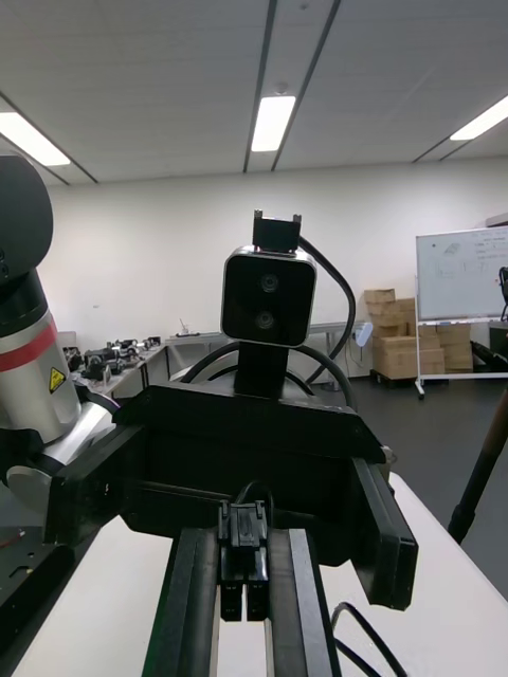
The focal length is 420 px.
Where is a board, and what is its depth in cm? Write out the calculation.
Position in the image: (460, 273)
Opposite edges: (461, 232), (464, 318)
Span in the image = √((464 - 461)² + (318 - 232)²) = 86 px
Actual span ≈ 83.1 cm
Depth = focal length × actual span / span in the image = 420 × 83.1 / 86 = 405.8 cm
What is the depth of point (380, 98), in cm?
345.8
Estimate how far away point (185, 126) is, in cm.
373.3
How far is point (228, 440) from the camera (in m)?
0.179
